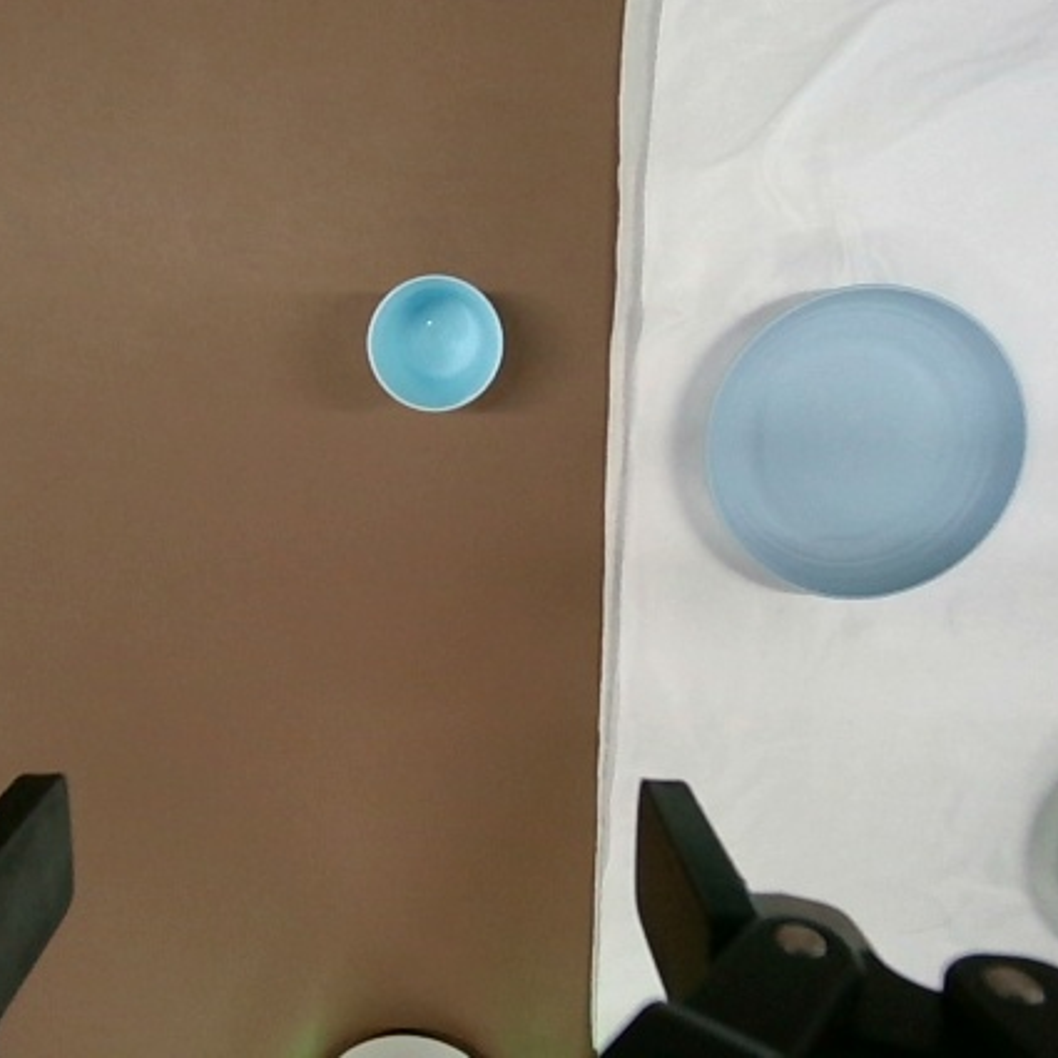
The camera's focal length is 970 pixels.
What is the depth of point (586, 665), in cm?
65.1
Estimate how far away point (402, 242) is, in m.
0.61
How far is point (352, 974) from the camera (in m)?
0.70
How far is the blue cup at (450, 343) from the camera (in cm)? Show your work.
Physical size ~ 8.2 cm
Endpoints: (367, 343), (504, 343)
Apparent size = 504 - 367 = 137 px
Depth = focal length * physical size / apparent size = 970 * 8.2 / 137 = 58.1 cm
